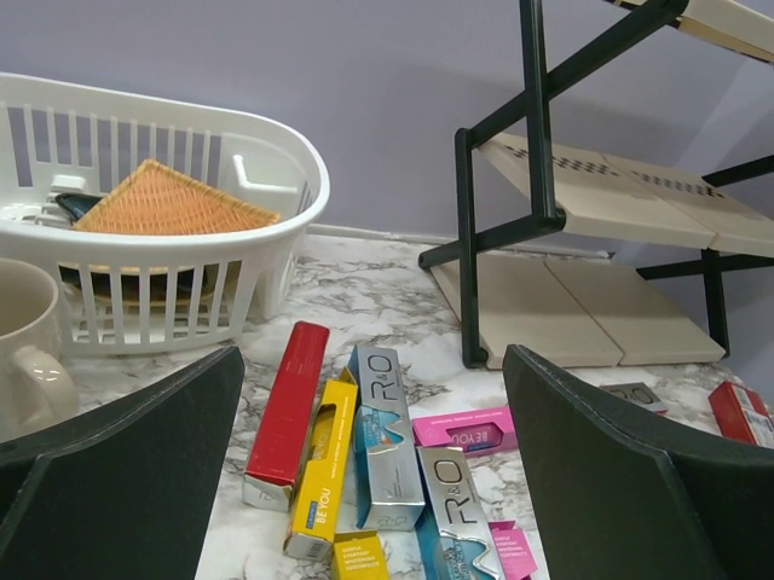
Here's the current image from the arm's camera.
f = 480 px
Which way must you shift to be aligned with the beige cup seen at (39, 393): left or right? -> Left for the beige cup seen at (39, 393).
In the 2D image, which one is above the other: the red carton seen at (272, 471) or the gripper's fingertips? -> In the 2D image, the gripper's fingertips are above the red carton seen at (272, 471).
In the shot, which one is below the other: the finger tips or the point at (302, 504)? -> In the shot, the point at (302, 504) is below the finger tips.
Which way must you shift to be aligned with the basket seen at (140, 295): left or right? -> Left for the basket seen at (140, 295).
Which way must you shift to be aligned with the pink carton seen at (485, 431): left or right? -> Right for the pink carton seen at (485, 431).
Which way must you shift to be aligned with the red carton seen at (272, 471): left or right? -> Left for the red carton seen at (272, 471).
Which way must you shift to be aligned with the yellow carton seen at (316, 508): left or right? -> Left for the yellow carton seen at (316, 508).
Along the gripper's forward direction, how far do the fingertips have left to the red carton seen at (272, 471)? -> Around 51 millimeters to go.
